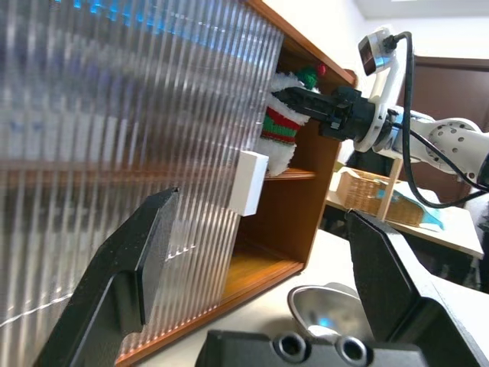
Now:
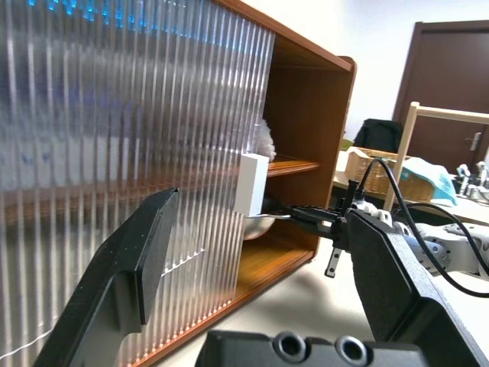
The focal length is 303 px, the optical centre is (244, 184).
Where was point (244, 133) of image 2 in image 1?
[245, 129]
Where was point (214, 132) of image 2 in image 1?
[215, 124]
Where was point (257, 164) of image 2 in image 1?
[256, 162]
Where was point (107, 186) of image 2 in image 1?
[99, 167]
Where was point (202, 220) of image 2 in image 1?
[194, 215]
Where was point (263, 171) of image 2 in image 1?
[262, 170]
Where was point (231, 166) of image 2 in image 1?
[229, 161]
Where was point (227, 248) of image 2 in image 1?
[218, 248]
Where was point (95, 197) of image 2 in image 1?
[86, 176]
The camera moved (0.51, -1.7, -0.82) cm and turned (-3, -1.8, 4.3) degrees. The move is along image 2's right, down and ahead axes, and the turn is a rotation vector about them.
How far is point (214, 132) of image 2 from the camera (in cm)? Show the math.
Match in image 1: (215, 124)
Lens distortion: small
Without the rotation = (215, 124) rotated by (3, 1.8, -4.3) degrees = (219, 110)
Parallax in y = 110 − 132 = -22 px
Pixels from centre = 110 − 184 = -74 px
Depth = (focal length × move down − pixels from centre × move ahead) ÷ parallax = (303 × (-1.7) − (-74) × (-0.82)) ÷ (-22) = (-515.1 − 60.68) ÷ (-22) = -575.78 ÷ (-22) = 26.2 cm
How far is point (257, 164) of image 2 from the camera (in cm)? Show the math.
Match in image 1: (256, 162)
Lens distortion: small
Without the rotation = (256, 162) rotated by (3, 1.8, -4.3) degrees = (263, 145)
Parallax in y = 145 − 164 = -19 px
Pixels from centre = 145 − 184 = -39 px
Depth = (focal length × move down − pixels from centre × move ahead) ÷ parallax = (303 × (-1.7) − (-39) × (-0.82)) ÷ (-19) = (-515.1 − 31.98) ÷ (-19) = -547.08 ÷ (-19) = 28.8 cm
